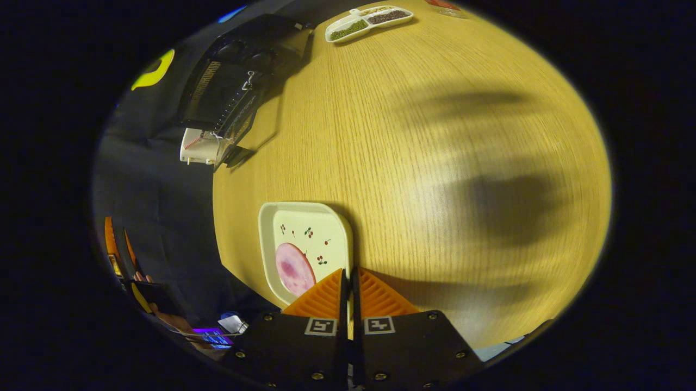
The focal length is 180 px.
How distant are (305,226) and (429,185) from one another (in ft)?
0.441

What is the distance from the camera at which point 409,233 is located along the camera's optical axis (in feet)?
0.403

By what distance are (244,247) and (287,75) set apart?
42.1cm

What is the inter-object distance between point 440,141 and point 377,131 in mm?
54

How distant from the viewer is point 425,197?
0.379ft

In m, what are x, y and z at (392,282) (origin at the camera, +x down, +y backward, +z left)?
(0.080, -0.129, -0.036)

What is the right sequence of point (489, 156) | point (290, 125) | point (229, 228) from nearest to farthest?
point (489, 156) → point (290, 125) → point (229, 228)

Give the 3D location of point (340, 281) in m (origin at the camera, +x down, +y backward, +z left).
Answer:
(0.070, -0.118, 0.007)

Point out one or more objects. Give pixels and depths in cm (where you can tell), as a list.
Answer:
- cream square plate (304, 233): 18.5 cm
- oven (228, 81)

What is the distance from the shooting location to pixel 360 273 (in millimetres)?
130

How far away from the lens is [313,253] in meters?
0.176

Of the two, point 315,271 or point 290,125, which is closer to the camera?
point 315,271

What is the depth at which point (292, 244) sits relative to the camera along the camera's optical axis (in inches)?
7.81

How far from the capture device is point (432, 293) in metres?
0.108

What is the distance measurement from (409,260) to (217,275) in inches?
39.66

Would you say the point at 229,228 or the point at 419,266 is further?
the point at 229,228

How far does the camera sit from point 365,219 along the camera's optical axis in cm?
14.5

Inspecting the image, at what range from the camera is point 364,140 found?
144mm
